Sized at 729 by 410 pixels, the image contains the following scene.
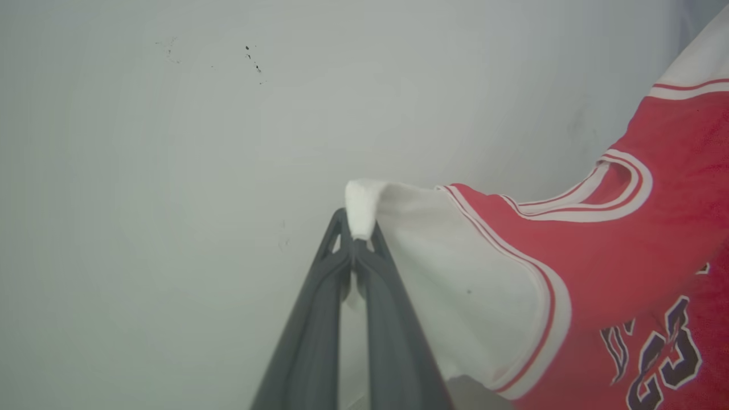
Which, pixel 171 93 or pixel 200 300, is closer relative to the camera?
pixel 171 93

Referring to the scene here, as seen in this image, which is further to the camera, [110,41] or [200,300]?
[200,300]

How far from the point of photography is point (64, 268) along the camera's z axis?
0.344 metres

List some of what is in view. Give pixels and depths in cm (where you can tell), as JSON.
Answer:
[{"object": "striped collar", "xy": [603, 196]}, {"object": "pale wall", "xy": [171, 143], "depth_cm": 35.6}]

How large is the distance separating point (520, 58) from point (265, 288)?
601 millimetres

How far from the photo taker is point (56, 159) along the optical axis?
313mm

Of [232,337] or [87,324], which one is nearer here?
[87,324]

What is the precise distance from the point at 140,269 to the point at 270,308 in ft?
0.667

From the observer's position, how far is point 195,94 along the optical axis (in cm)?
35.1

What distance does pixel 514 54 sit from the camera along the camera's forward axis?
0.487m

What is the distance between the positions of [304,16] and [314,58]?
5.3cm

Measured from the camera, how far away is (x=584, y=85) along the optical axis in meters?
0.555

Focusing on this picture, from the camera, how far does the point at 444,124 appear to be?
0.482 meters

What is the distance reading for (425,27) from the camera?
0.426 metres

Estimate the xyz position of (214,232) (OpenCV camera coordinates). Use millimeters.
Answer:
(-222, 55, 409)

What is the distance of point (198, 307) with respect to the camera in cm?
43.2

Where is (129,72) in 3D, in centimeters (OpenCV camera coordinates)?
(-27.9, -14.5, 31.8)

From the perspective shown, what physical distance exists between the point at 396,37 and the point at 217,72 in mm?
257
